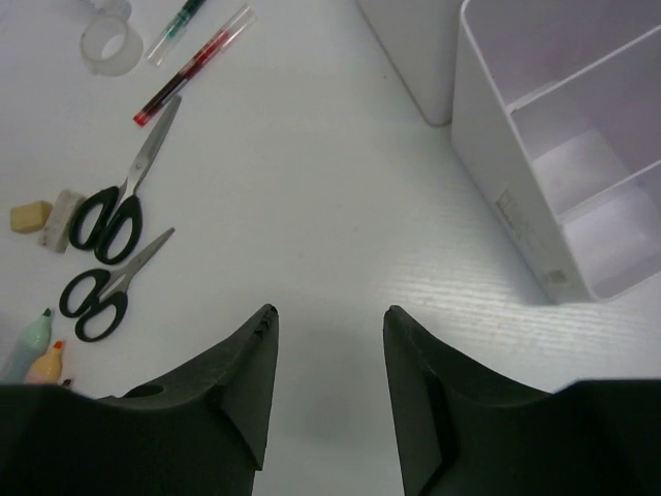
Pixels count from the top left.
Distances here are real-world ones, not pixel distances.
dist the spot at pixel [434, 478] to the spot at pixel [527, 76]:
26.1 centimetres
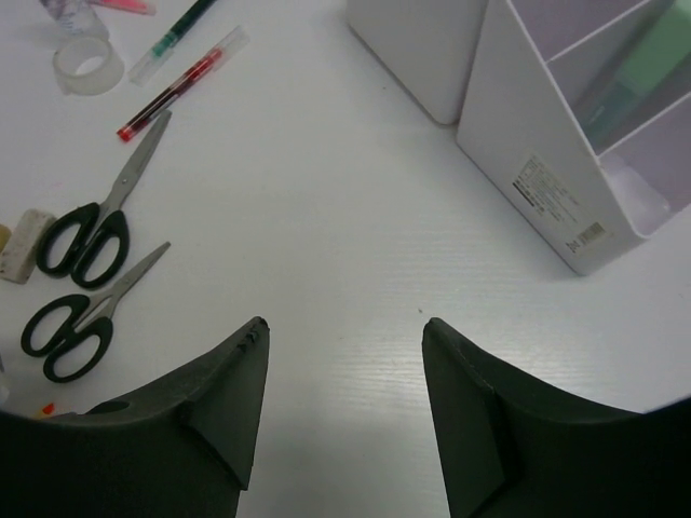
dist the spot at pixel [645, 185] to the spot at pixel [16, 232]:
45.5 centimetres
